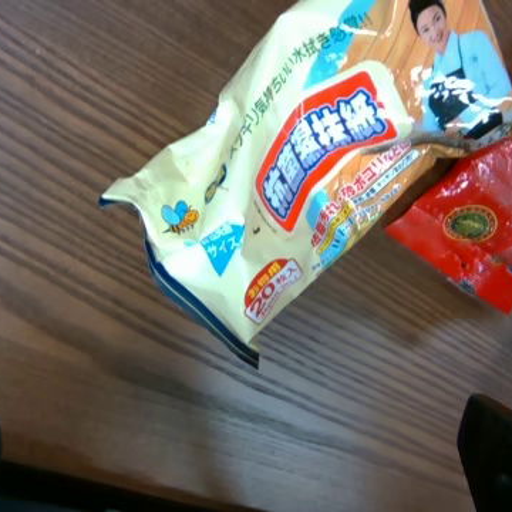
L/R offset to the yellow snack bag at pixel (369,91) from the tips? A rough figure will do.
6 cm right
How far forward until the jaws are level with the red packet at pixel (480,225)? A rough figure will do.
18 cm
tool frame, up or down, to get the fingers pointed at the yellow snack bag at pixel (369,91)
up
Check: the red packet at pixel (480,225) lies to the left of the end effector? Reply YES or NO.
NO
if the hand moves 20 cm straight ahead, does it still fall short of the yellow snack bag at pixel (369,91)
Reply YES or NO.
NO
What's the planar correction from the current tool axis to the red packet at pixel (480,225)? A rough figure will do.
15 cm right, 3 cm down
